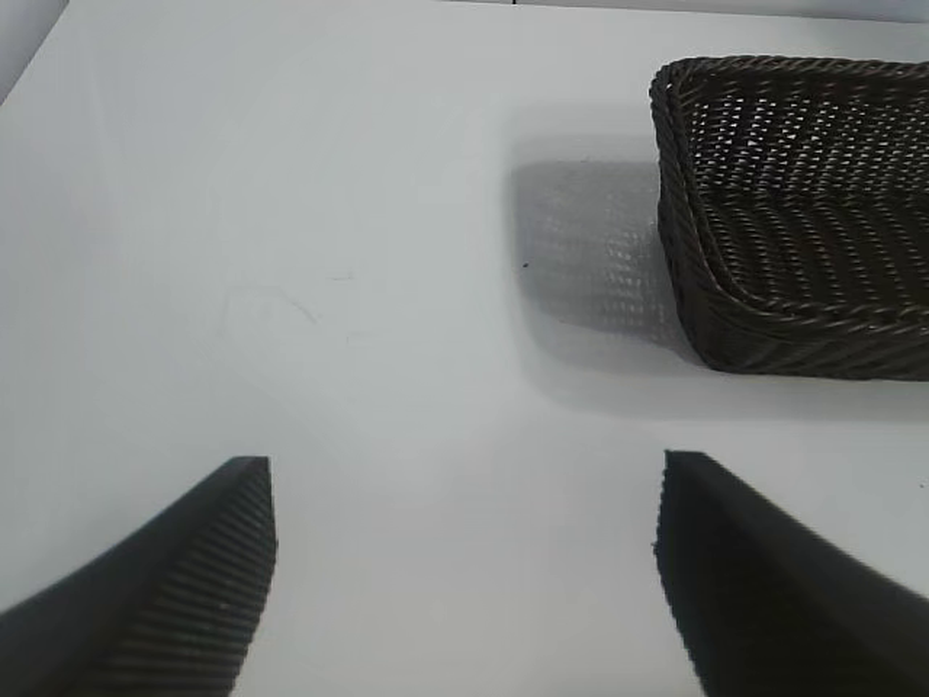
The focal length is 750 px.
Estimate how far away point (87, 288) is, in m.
0.439
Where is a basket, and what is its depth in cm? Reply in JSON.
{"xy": [794, 202], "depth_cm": 50.8}
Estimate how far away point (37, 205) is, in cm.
47.7
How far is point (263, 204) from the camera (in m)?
0.493
